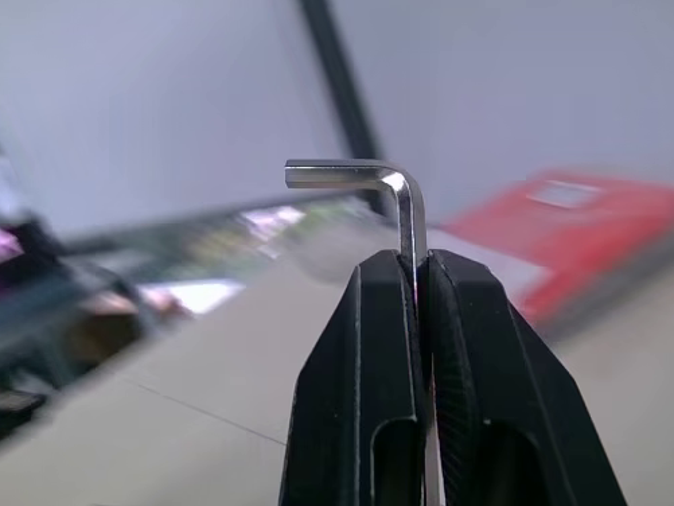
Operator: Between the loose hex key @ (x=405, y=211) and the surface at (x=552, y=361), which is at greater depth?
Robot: The loose hex key @ (x=405, y=211)
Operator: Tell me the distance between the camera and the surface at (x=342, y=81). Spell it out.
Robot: Eight hundred fifty-three millimetres
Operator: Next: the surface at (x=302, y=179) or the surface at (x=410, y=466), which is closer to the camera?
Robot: The surface at (x=410, y=466)
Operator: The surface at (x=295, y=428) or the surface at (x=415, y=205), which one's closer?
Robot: The surface at (x=295, y=428)
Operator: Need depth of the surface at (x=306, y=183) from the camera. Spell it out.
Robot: One hundred two millimetres
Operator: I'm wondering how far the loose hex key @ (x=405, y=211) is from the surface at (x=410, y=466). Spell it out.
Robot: Forty-nine millimetres
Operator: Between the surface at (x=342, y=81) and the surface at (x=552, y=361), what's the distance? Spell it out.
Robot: Eight hundred thirty-eight millimetres
